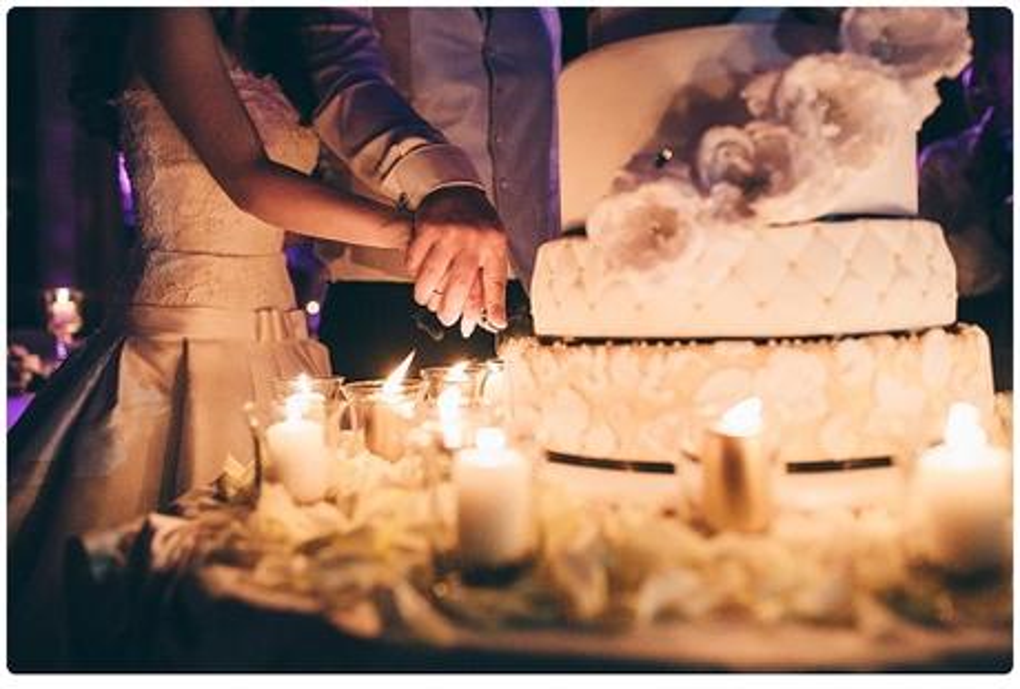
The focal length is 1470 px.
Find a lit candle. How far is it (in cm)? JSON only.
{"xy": [963, 497], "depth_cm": 100.0}
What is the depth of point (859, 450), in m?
1.163
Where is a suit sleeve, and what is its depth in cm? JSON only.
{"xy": [373, 111], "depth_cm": 148.8}
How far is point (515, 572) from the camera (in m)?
1.027
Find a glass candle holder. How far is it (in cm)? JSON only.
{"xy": [384, 415], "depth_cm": 138.2}
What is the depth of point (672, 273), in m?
1.138
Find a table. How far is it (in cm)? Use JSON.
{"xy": [351, 643], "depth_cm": 98.4}
